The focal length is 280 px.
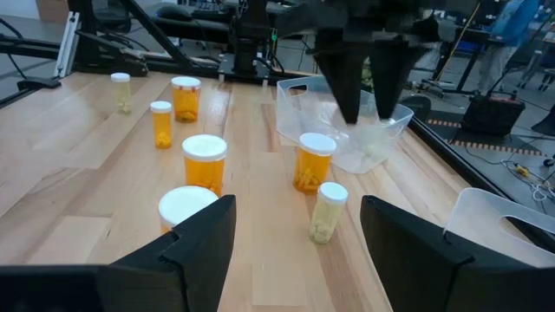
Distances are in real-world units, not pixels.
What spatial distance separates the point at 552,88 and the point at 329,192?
508.7 cm

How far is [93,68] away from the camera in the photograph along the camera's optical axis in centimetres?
62.3

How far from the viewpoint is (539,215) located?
0.804 ft

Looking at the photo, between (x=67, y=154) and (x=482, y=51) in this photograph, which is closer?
(x=67, y=154)

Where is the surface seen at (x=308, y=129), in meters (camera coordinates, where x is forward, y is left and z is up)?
(0.445, -0.050, 0.045)

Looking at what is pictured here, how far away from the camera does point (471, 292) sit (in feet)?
0.179

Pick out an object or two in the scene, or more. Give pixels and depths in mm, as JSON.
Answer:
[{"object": "bottles", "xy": [314, 162], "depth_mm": 339}]

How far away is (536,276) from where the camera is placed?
0.140 ft

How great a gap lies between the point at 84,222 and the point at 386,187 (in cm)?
36.8

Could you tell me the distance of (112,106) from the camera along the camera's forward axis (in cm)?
50.0

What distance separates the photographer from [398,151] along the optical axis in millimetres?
496

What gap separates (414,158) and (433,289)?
1.518 ft

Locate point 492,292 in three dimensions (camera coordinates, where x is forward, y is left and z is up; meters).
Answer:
(0.050, -0.039, -0.024)

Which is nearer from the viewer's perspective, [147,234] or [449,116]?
[147,234]

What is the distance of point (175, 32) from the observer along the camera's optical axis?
996 mm

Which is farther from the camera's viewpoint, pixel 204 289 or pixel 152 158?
pixel 152 158

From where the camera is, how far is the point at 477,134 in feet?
8.401

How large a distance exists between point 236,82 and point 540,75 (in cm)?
446.7
